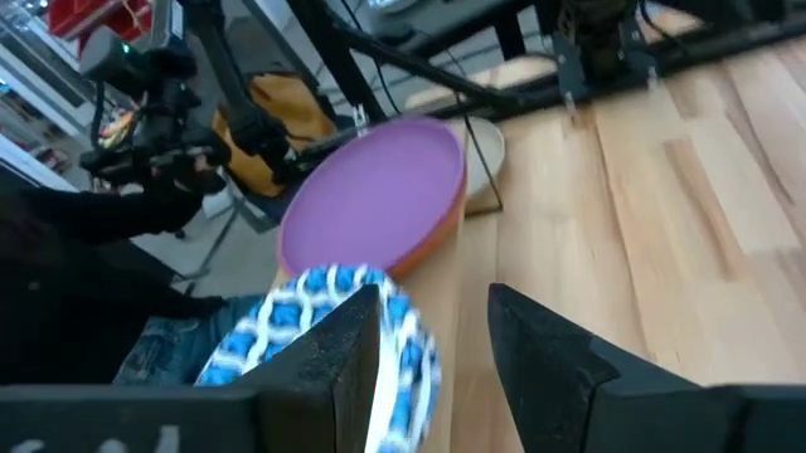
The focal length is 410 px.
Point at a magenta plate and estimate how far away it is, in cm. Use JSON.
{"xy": [375, 196], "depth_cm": 38.7}
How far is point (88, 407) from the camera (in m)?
0.034
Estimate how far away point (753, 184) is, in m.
0.409
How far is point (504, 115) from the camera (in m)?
0.657
